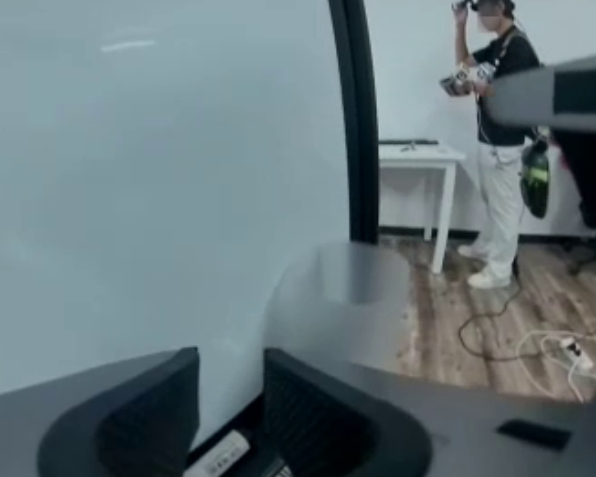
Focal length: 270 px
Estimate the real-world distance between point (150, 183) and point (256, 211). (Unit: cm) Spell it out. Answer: seven centimetres
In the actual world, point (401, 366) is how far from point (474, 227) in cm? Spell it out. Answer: one hundred forty-three centimetres
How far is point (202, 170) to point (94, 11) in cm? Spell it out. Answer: eight centimetres
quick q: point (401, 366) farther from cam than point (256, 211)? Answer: yes
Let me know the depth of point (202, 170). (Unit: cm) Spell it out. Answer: twelve centimetres
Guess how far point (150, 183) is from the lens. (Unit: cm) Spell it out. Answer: ten centimetres
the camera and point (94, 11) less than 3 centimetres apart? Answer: no
